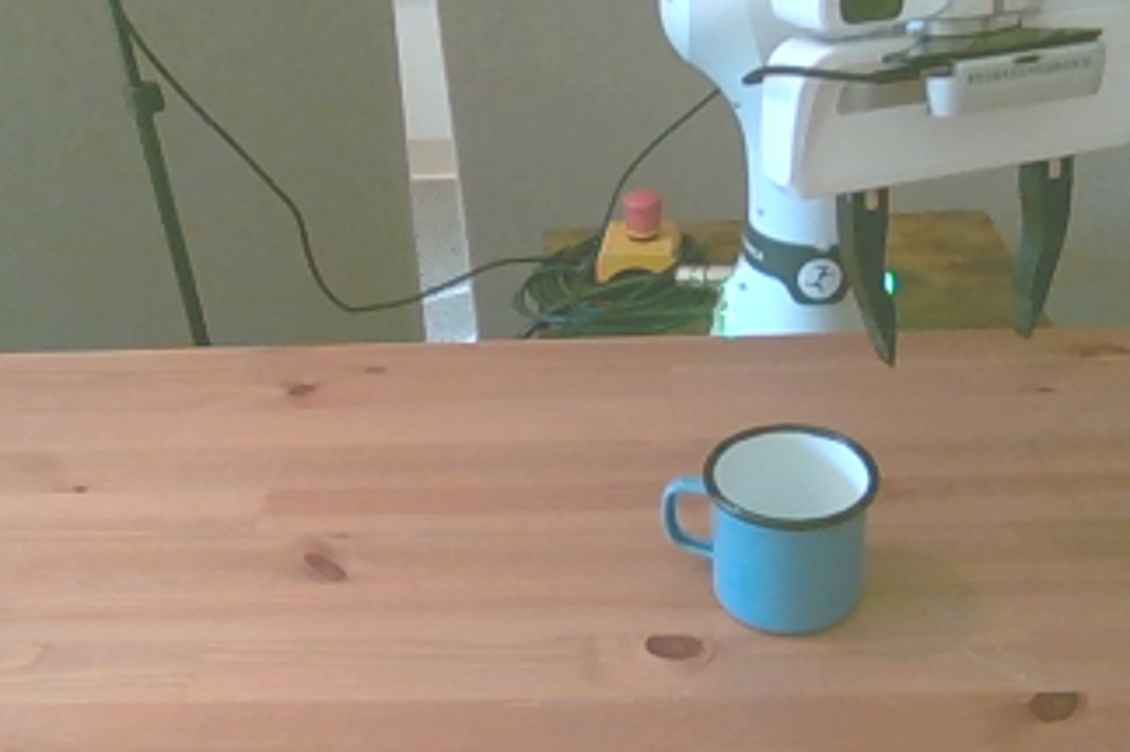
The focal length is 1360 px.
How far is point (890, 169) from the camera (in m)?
0.67
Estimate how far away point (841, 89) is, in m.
0.65
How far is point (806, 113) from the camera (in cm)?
64.1
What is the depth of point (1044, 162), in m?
0.69
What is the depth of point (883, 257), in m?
0.69
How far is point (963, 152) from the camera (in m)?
0.67
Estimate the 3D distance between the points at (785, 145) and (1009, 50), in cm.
12.1
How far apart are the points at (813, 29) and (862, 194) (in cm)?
9.1
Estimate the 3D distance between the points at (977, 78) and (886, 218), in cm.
7.9
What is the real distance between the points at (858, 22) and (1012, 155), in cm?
11.7
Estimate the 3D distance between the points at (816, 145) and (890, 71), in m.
0.05
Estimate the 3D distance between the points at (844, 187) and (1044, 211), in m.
0.12
